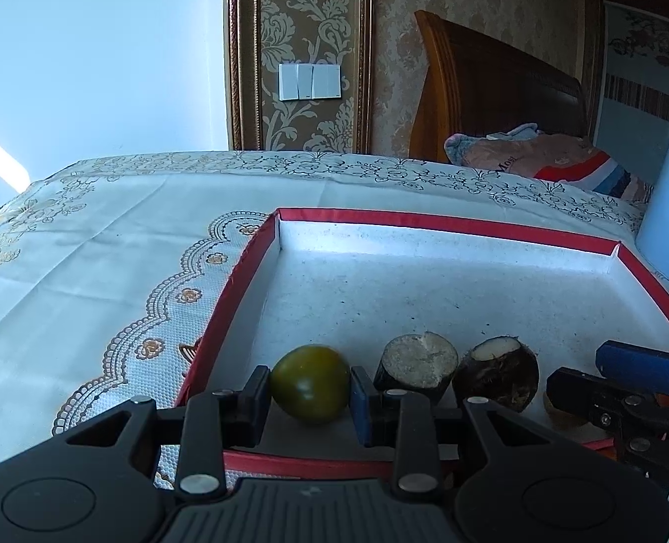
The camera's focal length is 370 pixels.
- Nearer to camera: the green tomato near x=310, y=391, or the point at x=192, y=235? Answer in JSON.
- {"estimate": "green tomato near x=310, y=391"}
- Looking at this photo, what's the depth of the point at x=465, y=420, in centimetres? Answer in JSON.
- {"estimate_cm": 9.0}
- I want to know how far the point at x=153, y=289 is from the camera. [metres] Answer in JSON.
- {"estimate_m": 0.241}
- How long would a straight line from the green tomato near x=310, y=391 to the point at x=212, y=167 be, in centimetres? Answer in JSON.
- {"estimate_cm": 42.6}
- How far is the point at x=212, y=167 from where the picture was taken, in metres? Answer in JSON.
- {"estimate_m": 0.482}
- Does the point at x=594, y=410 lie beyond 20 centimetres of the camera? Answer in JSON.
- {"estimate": false}
